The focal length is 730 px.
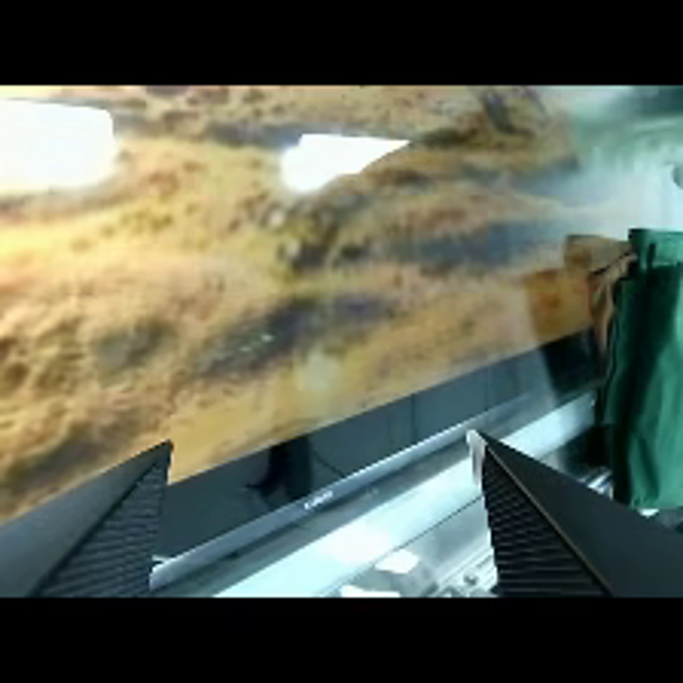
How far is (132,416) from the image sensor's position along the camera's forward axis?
15.53 inches

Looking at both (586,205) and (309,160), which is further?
(586,205)

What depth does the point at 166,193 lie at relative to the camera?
403 mm

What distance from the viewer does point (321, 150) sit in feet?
1.62

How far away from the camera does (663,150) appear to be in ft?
3.29

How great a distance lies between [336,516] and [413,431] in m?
0.11

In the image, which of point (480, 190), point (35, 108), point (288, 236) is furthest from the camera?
point (480, 190)

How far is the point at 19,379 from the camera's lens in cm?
34.6

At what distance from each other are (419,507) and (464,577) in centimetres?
8.2

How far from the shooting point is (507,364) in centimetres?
70.2

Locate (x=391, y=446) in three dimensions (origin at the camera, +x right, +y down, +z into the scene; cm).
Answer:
(5.8, 7.3, 57.2)

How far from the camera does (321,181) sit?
0.50 metres

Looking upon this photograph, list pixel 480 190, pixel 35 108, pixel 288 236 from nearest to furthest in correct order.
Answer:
pixel 35 108
pixel 288 236
pixel 480 190

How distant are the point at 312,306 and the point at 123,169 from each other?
0.535ft

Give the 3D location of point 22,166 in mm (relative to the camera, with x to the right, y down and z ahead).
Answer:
(-138, -88, 342)

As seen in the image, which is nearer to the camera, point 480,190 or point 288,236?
point 288,236

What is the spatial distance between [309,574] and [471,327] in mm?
274

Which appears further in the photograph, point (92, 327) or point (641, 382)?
point (641, 382)

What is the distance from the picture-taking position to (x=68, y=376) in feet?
1.20

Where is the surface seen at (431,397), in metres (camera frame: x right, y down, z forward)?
(0.094, 0.037, 0.610)

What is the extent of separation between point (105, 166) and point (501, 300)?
424mm

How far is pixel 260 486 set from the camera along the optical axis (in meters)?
0.47

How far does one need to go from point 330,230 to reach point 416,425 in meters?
0.18
